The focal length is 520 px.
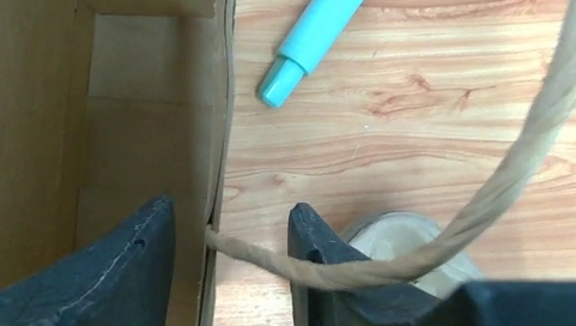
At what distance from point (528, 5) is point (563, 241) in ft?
0.65

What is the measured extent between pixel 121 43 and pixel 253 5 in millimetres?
109

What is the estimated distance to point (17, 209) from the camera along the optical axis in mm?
266

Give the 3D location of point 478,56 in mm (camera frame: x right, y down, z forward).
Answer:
(156, -88, 433)

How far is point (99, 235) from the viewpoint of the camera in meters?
0.38

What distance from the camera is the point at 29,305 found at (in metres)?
0.07

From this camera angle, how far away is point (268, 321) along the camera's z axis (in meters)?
0.40

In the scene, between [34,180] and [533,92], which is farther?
[533,92]

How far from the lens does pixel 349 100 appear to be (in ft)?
1.37

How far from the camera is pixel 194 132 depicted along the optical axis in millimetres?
397

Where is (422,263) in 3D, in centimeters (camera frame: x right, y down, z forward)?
(2.1, 1.6, 8.4)

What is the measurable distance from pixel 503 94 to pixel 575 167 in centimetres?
8.4

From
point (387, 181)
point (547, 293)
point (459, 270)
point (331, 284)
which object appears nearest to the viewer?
point (547, 293)

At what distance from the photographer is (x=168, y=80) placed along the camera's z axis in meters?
0.40

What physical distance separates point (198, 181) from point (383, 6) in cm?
20.8

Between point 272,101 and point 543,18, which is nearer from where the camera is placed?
point 272,101

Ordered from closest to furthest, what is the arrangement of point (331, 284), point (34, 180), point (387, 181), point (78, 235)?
point (331, 284)
point (34, 180)
point (78, 235)
point (387, 181)

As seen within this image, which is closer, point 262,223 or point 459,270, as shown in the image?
point 459,270

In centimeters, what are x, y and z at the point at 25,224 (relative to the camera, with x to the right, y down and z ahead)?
(-14.9, 3.5, 28.1)

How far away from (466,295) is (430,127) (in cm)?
40.4

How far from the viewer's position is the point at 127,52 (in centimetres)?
39.3

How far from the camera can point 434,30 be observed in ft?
1.41

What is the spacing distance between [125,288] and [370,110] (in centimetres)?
34.8
